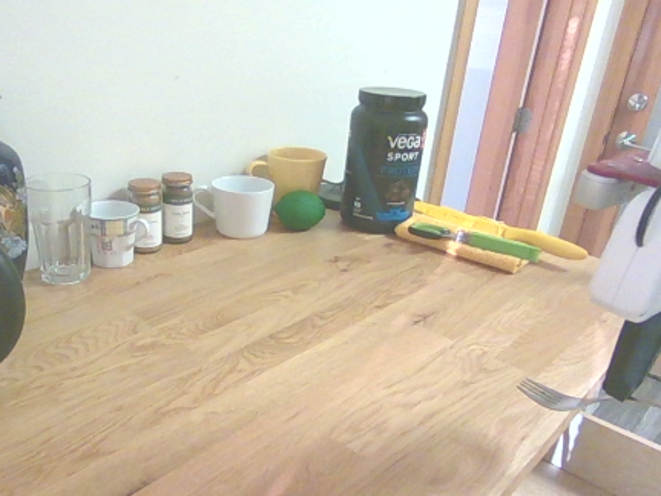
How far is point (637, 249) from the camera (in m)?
0.354
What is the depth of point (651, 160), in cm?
40.5
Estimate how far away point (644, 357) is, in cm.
43.8
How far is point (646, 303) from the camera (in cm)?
35.5
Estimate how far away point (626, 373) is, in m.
0.454
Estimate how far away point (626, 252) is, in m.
0.359
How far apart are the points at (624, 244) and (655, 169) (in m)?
0.077
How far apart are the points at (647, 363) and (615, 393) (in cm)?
3.7
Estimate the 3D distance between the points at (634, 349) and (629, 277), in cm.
11.5
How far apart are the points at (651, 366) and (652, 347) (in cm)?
3.0
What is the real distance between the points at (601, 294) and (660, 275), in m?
0.033
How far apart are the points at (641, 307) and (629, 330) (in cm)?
9.9
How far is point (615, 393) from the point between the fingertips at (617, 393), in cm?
0.8
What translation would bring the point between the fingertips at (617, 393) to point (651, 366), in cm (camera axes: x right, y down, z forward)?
1.3, -2.5, -2.0
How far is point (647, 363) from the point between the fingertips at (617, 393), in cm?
4.1
